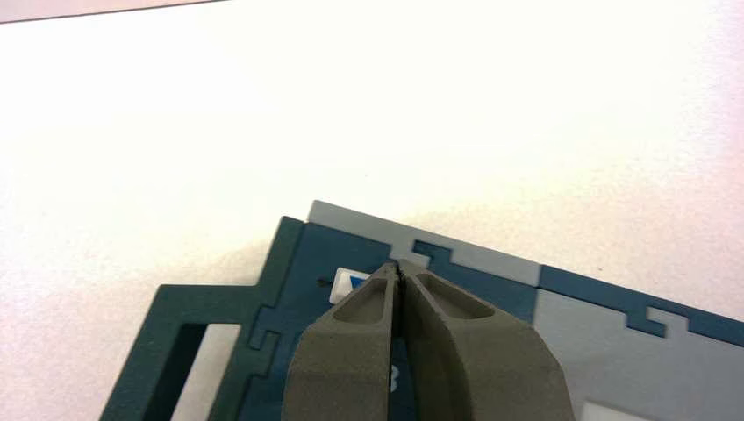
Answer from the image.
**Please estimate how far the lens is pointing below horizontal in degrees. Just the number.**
72

